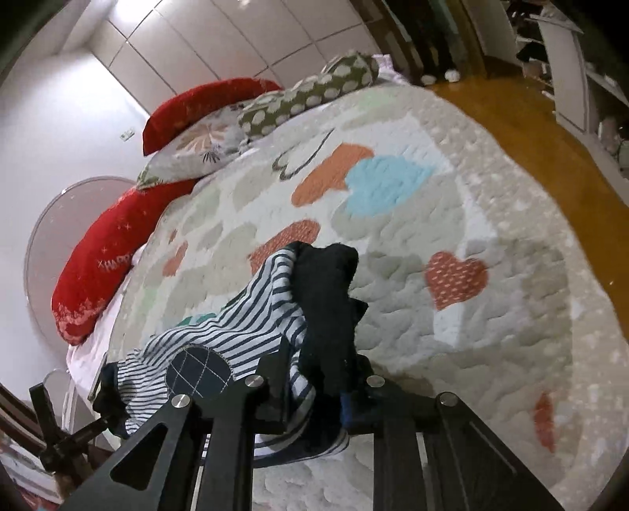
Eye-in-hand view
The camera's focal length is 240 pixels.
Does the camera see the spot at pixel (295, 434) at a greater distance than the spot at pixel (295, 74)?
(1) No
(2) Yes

(1)

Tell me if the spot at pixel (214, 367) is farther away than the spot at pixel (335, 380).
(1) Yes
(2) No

(1)

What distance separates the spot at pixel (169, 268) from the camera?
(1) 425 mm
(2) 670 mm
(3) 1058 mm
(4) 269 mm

(1)

